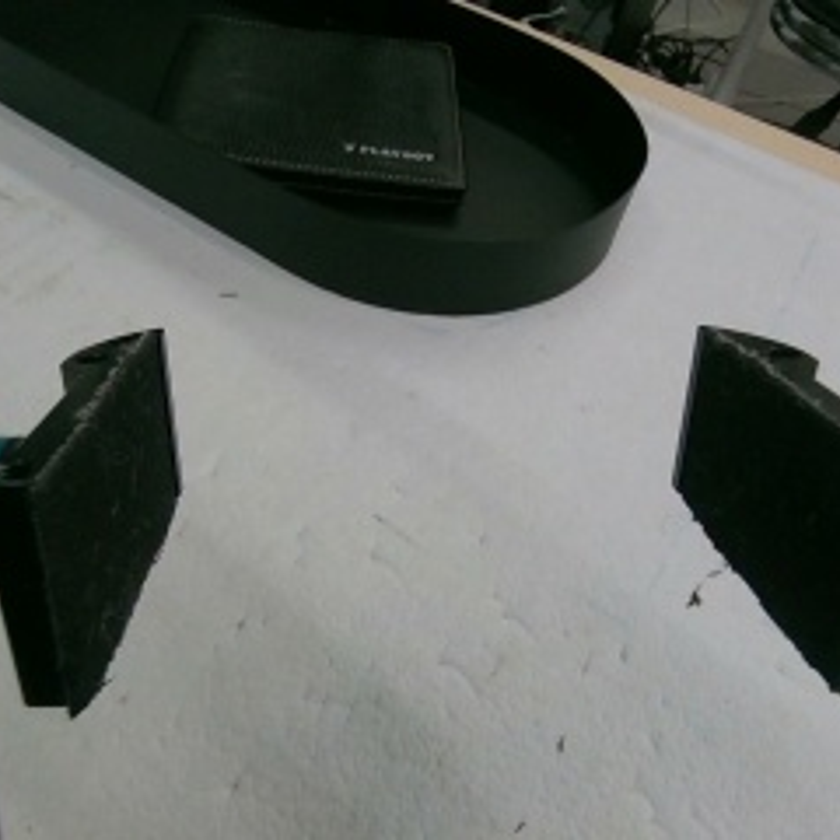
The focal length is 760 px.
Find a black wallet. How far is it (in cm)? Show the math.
Position in the image: (323, 106)
Edge pixels: (163, 91), (459, 126)
Size in pixels = √((459 − 163)² + (126 − 91)²) = 298 px
Physical size ≈ 11.0 cm
Distance = focal length × physical size / size in pixels = 760 × 11.0 / 298 = 28.1 cm
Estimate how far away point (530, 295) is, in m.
0.244
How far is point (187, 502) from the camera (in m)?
0.187
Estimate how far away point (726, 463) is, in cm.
10.3
